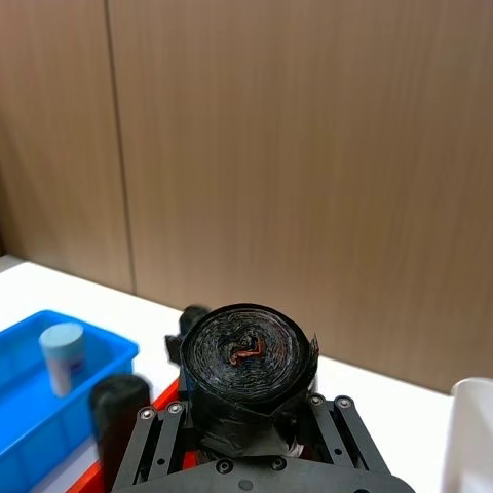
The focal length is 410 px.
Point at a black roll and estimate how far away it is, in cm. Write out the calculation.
Location: (250, 359)
Edges: (187, 380), (312, 380)
Span in the image = 312 - 187 = 125 px
Actual span ≈ 3.9 cm
Depth = focal length * actual span / span in the image = 410 * 3.9 / 125 = 12.8 cm
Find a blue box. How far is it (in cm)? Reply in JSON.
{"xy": [31, 435], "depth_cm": 37.1}
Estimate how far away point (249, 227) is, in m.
0.576
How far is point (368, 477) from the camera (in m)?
0.108
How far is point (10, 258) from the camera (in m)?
0.887
